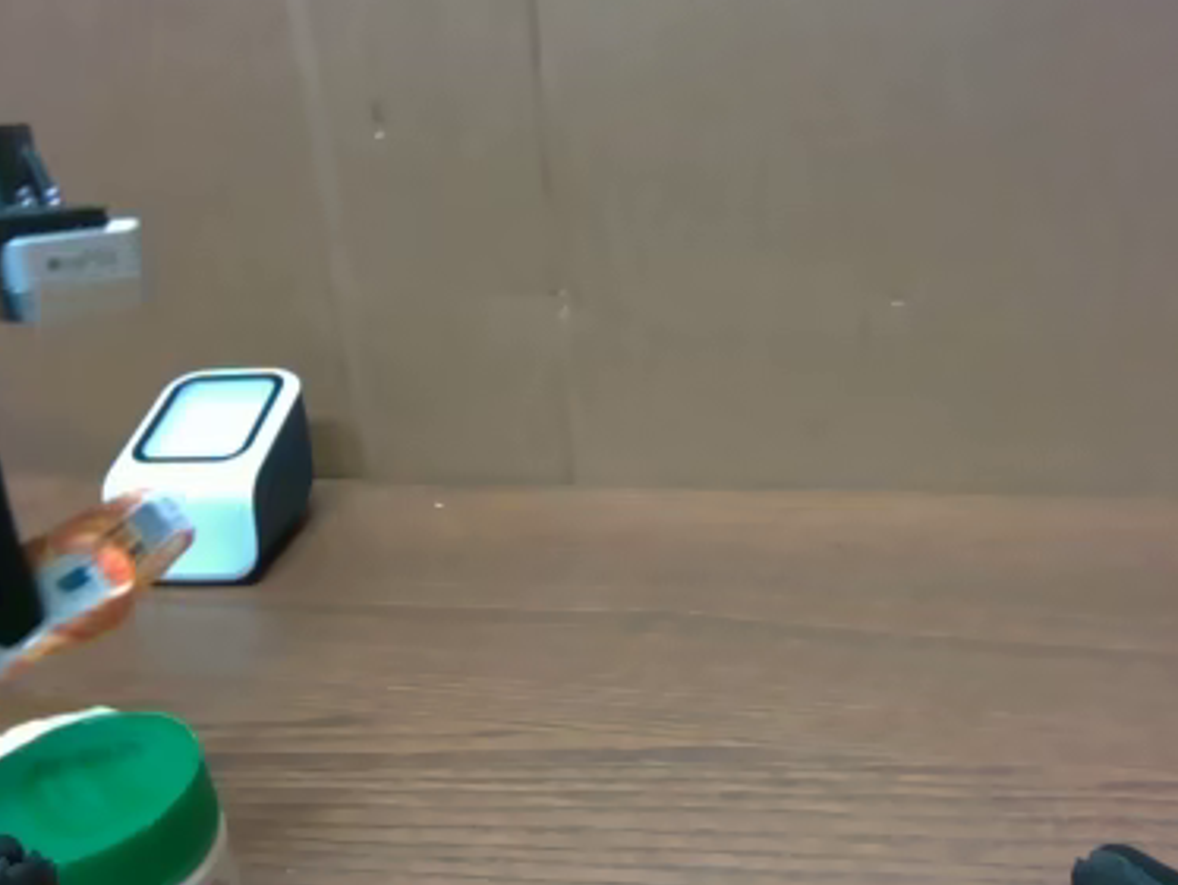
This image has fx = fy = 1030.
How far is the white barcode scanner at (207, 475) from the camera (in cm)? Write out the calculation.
True size: about 11.1 cm
Edge pixels: (108, 475), (310, 475)
Size in pixels = 310 - 108 = 202 px
Distance = focal length * true size / size in pixels = 1030 * 11.1 / 202 = 56.6 cm
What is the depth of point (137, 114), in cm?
62.9
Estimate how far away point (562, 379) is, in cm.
63.4
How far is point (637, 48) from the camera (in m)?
0.542
